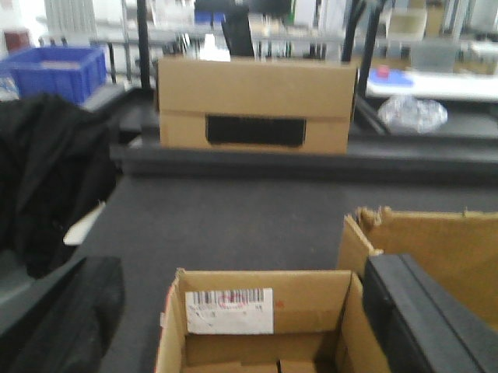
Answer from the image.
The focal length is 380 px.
For the open-topped brown carton at column 311, row 299 versus the black strip in the camera frame, the vertical direction is down.
To be horizontally centred in the photo, the blue bin at column 54, row 70 would need to move right.
In this photo, the way the black strip must go, left or right, to reach the blue bin at column 54, row 70 is left.
The blue bin at column 54, row 70 lies, in relation to the open-topped brown carton at column 311, row 299, on the left side of it in the image.
In distance from the camera, the blue bin at column 54, row 70 compared with the open-topped brown carton at column 311, row 299 is farther.
In terms of distance from the viewer, the black strip is, compared with the blue bin at column 54, row 70, closer.
